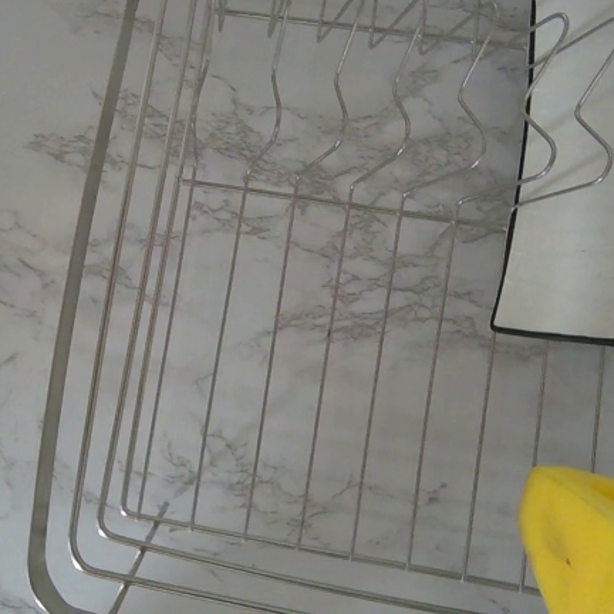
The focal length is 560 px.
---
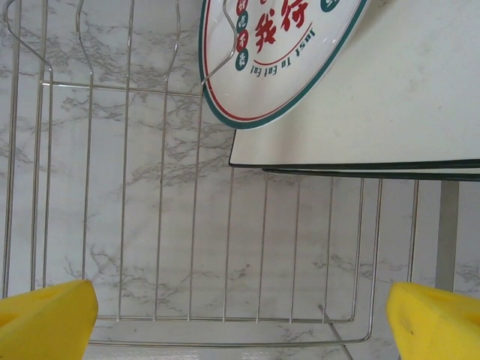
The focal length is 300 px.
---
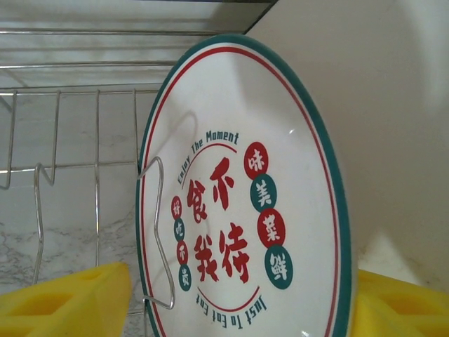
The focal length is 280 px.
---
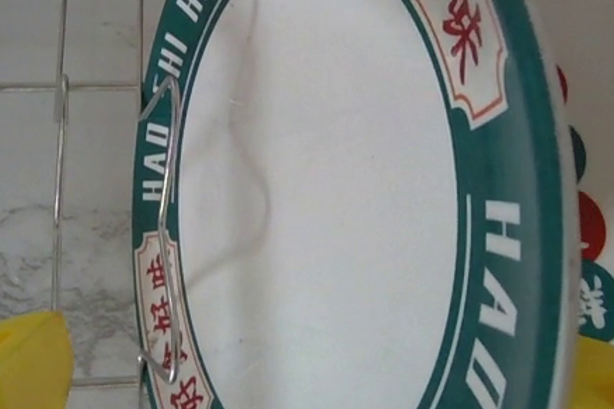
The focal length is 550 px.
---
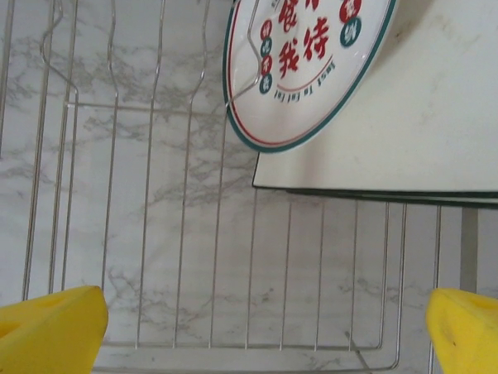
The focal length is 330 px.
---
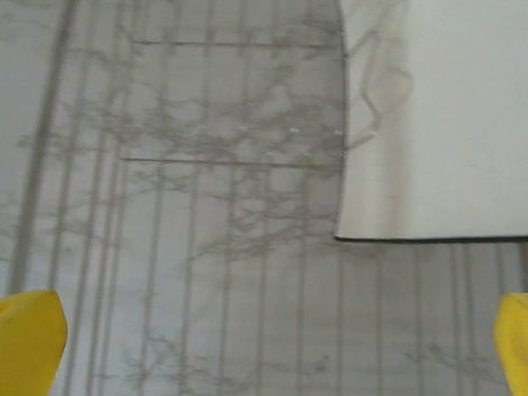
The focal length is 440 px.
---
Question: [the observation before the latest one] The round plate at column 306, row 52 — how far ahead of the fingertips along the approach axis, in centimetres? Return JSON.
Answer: {"result_cm": 15.6}

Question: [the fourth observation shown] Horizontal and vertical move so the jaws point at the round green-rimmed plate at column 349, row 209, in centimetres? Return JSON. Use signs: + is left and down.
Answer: {"left_cm": -1.8, "down_cm": -0.4}

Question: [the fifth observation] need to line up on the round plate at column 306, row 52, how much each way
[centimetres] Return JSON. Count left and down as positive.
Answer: {"left_cm": -2.5, "down_cm": -5.8}

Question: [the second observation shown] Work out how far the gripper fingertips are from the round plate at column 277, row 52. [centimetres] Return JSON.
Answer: {"result_cm": 15.3}

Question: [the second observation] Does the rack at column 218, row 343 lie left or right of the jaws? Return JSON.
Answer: {"result": "left"}

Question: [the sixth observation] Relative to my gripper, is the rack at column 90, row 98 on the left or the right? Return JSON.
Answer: {"result": "left"}

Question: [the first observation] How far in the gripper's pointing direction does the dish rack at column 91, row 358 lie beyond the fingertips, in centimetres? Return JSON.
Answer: {"result_cm": 22.6}

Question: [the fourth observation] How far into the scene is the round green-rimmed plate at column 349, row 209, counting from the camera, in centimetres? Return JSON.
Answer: {"result_cm": 12.4}

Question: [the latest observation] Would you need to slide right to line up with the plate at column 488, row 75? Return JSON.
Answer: {"result": true}

